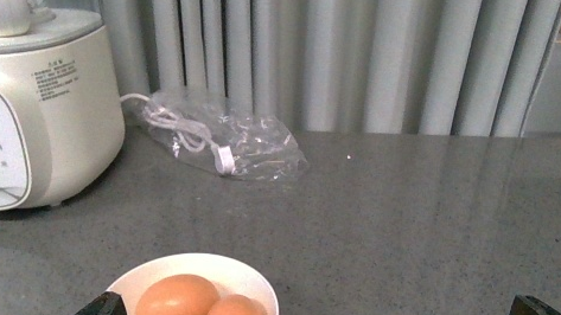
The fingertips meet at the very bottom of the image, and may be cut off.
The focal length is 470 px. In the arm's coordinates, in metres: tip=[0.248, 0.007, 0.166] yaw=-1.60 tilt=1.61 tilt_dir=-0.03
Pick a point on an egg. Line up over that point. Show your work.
Egg: pixel (176, 303)
Spot straight below the gripper: below the image
Error right in the image ~ -0.075 m
Error up in the image ~ 0.175 m
Image right, in the arm's axes = (cos(yaw), sin(yaw)) = (cos(-1.60), sin(-1.60)) = (-0.029, -1.000)
Image up, in the arm's axes = (-sin(yaw), cos(yaw)) = (1.000, -0.029)
Move = error right * image right + error up * image up = -0.075 * (-0.029, -1.000) + 0.175 * (1.000, -0.029) = (0.177, 0.070) m
Goal = tip + move = (0.248, 0.007) + (0.177, 0.070) = (0.425, 0.077) m
Distance to move = sqrt(0.177**2 + 0.070**2) = 0.190 m
Lined up before moving (within 0.02 m)? 0.190 >= 0.02, so no
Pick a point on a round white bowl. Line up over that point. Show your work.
Round white bowl: pixel (228, 274)
Spot straight below the gripper: below the image
Error right in the image ~ -0.042 m
Error up in the image ~ 0.209 m
Image right, in the arm's axes = (cos(yaw), sin(yaw)) = (cos(-1.60), sin(-1.60)) = (-0.029, -1.000)
Image up, in the arm's axes = (-sin(yaw), cos(yaw)) = (1.000, -0.029)
Move = error right * image right + error up * image up = -0.042 * (-0.029, -1.000) + 0.209 * (1.000, -0.029) = (0.210, 0.036) m
Goal = tip + move = (0.248, 0.007) + (0.210, 0.036) = (0.458, 0.043) m
Distance to move = sqrt(0.210**2 + 0.036**2) = 0.213 m
Lined up before moving (within 0.02 m)? 0.213 >= 0.02, so no
